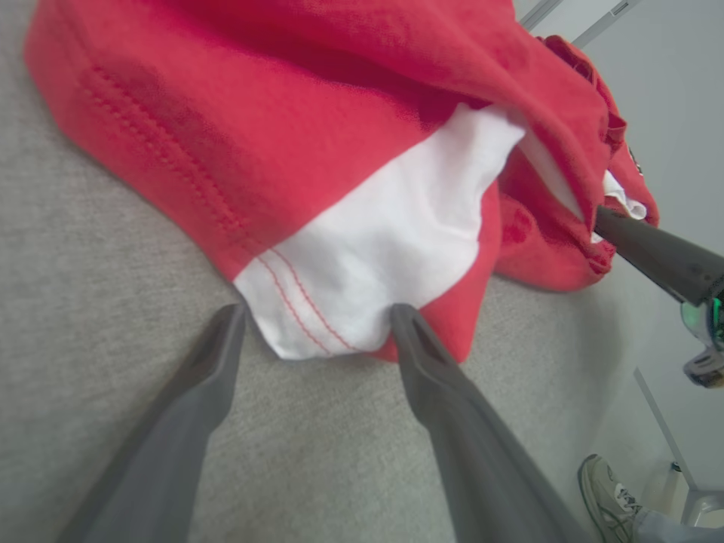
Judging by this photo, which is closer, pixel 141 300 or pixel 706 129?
pixel 141 300

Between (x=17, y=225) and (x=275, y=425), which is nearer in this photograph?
(x=17, y=225)

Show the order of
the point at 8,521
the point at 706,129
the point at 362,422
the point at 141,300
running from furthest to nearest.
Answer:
the point at 706,129, the point at 362,422, the point at 141,300, the point at 8,521

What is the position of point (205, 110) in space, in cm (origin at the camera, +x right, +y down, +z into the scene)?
(-3.4, -3.5, 7.9)

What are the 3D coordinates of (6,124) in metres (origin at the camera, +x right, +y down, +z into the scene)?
(-0.079, -0.033, 0.074)

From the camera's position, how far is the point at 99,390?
2.81 inches

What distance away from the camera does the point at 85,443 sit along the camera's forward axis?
0.07 meters

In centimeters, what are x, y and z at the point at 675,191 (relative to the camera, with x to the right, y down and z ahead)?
(66.4, -17.0, 83.5)

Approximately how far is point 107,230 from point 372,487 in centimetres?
10.1

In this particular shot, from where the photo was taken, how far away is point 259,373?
0.314ft

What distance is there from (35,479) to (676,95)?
3.652 ft

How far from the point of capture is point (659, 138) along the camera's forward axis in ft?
2.76

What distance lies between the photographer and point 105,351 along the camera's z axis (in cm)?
7.5

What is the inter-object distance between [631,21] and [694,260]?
959 mm

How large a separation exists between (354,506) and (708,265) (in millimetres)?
184

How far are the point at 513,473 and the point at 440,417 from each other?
1.7 centimetres

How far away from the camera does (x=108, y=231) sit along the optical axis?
82mm

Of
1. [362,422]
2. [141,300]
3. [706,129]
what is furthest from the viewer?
[706,129]

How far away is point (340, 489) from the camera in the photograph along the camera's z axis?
0.10 meters

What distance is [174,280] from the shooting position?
0.292 ft

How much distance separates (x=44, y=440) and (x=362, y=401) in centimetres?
8.0

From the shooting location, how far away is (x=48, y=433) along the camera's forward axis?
0.06m
